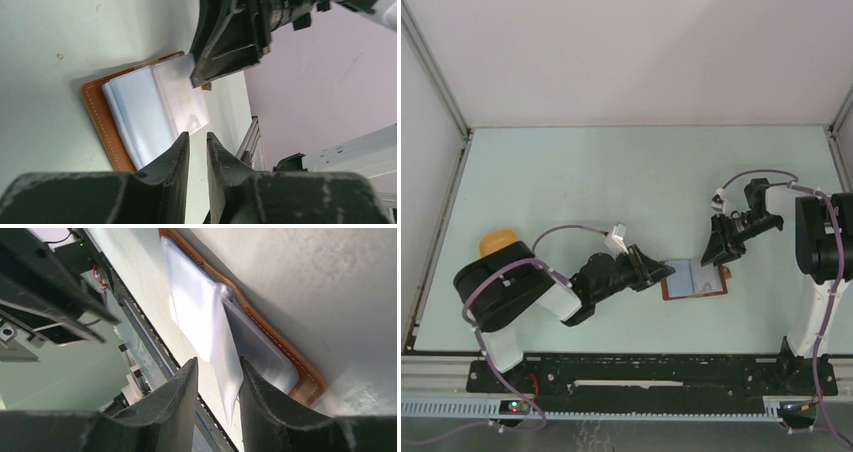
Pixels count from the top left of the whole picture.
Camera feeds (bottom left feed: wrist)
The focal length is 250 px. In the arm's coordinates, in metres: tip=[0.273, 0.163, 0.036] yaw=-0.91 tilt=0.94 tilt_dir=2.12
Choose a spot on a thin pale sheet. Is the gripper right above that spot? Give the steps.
Thin pale sheet: pixel (221, 335)
Going straight down, the gripper lands at: (232, 354)
Gap right in the picture ≈ -0.015 m
Gap up in the picture ≈ 0.004 m
Picture right, in the arm's axes = (cos(yaw), sin(yaw)) = (cos(-0.91), sin(-0.91)) = (0.614, -0.790)
Picture up, in the arm's axes = (-sin(yaw), cos(yaw)) = (0.790, 0.614)
Move = gap right * picture right + gap up * picture up = -0.015 * (0.614, -0.790) + 0.004 * (0.790, 0.614) = (-0.006, 0.014) m
New position = tip + move = (0.273, 0.163) + (-0.006, 0.014) = (0.267, 0.177) m
Distance to move = sqrt((-0.006)^2 + 0.014^2) = 0.015 m
Lined up (within 0.02 m)? 0.015 < 0.02, so yes
